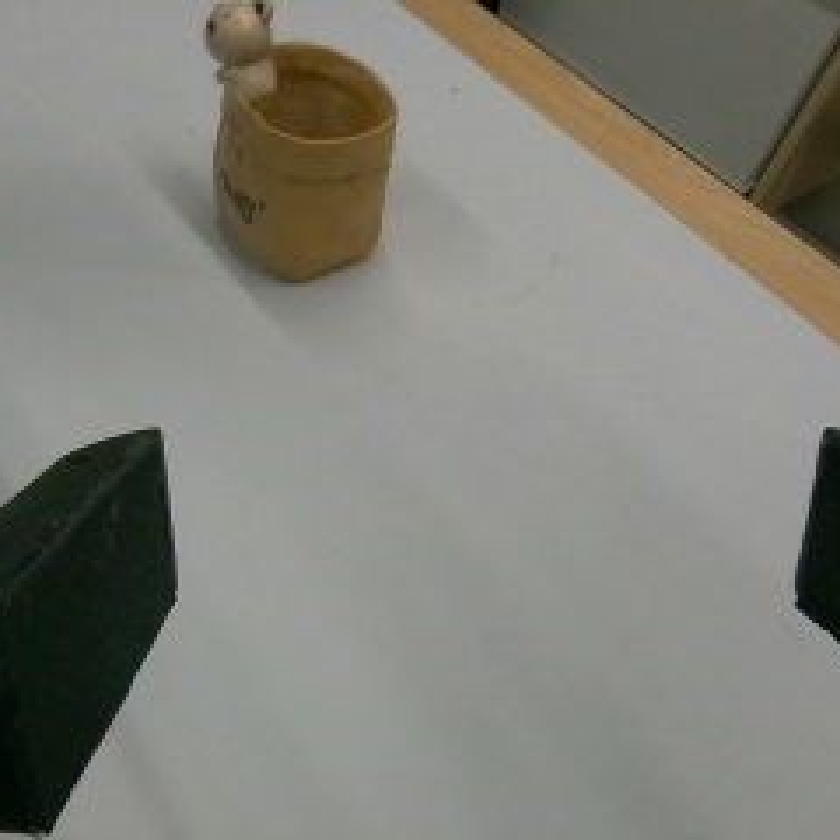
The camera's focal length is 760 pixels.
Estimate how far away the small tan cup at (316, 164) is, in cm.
32.6
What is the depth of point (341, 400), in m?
0.32
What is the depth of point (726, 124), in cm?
145.9
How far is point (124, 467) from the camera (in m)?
0.08
